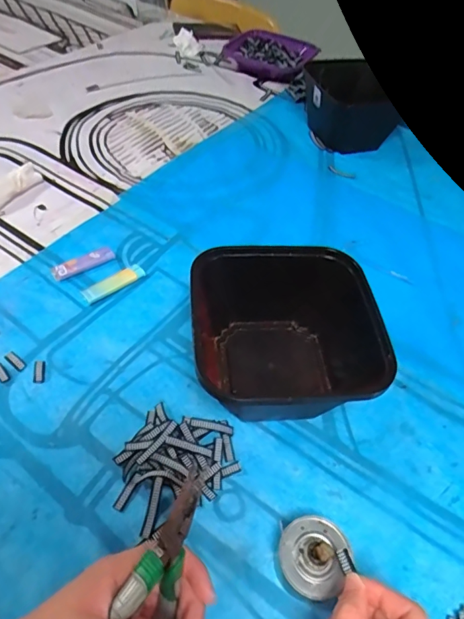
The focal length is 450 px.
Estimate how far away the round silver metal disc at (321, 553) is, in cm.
37.0
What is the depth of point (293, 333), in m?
0.414
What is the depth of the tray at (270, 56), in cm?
101.5
